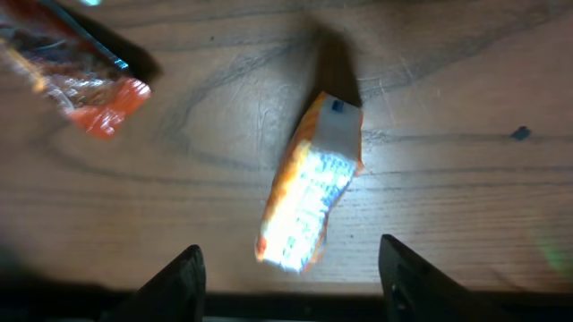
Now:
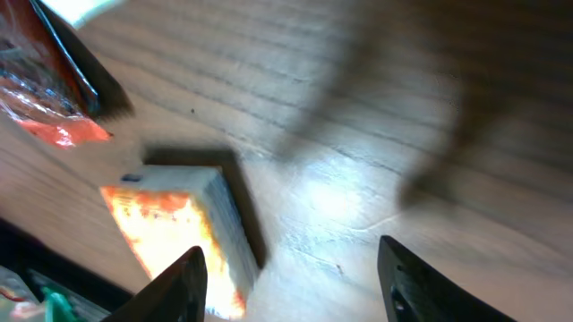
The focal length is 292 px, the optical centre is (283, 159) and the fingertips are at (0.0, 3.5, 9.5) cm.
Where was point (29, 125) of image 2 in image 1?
[81, 116]
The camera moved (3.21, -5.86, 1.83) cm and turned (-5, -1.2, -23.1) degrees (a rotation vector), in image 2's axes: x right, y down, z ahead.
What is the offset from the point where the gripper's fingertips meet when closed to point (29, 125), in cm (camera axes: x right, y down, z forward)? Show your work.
In image 1: (81, 116)
Lens distortion: small
Corrected for the turn = (81, 116) rotated by (5, 1.2, 23.1) degrees = (123, 15)
Shift in y = 15 - 125 = -110 px
Pixels from centre = 15 - 159 = -144 px
Depth = (focal length · move down - pixels from centre · move ahead) / shift = (292 · (-5.86) - (-144) · 1.83) / (-110) = (-1711.12 - (-263.52)) / (-110) = -1447.6 / (-110) = 13.2 cm
Right of the camera ≈ -11.7 cm
Down from the camera ≈ -1.6 cm
Offset = (right, down, depth) - fingertips = (-11.7, -1.6, 13.2) - (0.0, 3.5, 9.5) = (-11.7, -5.1, 3.7) cm
Between the fingers? no
